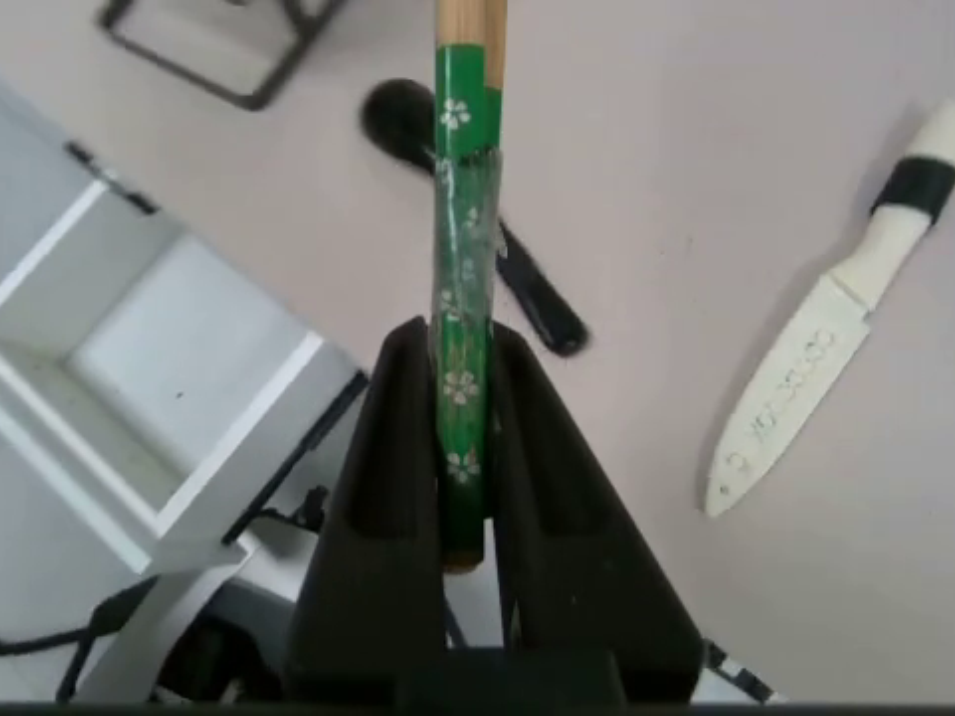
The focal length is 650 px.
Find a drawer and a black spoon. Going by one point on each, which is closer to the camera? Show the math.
Drawer: at (130, 360), depth ≈ 78.8 cm
Black spoon: at (400, 100), depth ≈ 31.8 cm
Compare the depths: 31.8 < 78.8
Closer: black spoon
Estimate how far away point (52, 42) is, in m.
0.388
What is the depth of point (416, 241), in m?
0.317
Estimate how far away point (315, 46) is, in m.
0.355
